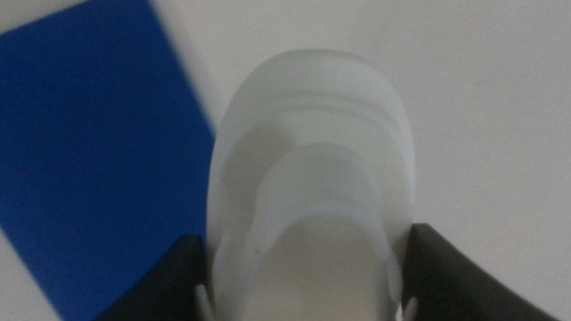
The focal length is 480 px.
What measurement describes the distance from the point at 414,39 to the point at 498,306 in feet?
0.390

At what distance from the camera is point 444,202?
0.198 metres

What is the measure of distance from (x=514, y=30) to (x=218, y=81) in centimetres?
11.1

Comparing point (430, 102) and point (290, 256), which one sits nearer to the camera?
point (290, 256)

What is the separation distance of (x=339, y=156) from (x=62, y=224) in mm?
133

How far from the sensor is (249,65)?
7.22 inches

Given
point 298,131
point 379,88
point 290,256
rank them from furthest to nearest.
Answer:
point 379,88, point 298,131, point 290,256

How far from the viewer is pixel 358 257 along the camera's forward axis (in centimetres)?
11.6

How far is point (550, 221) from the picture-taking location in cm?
20.1

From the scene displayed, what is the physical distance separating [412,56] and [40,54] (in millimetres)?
140

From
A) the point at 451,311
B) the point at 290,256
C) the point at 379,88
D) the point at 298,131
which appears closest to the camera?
the point at 451,311

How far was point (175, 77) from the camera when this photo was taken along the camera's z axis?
185mm

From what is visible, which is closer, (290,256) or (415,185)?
(290,256)

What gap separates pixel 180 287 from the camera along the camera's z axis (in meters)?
0.095

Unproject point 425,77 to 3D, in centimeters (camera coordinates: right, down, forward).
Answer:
(5.3, -3.2, 18.2)

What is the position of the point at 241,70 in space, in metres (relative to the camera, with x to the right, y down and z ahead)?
(-0.017, -0.034, 0.184)

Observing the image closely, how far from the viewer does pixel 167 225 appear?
203 millimetres

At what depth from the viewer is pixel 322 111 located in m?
0.170

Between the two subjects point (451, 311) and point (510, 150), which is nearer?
point (451, 311)

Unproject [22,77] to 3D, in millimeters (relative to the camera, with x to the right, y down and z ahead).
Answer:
(-101, -32, 186)

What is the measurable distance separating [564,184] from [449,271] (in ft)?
0.425

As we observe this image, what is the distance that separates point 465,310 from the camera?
0.280 ft

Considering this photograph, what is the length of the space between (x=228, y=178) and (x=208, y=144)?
0.047 m
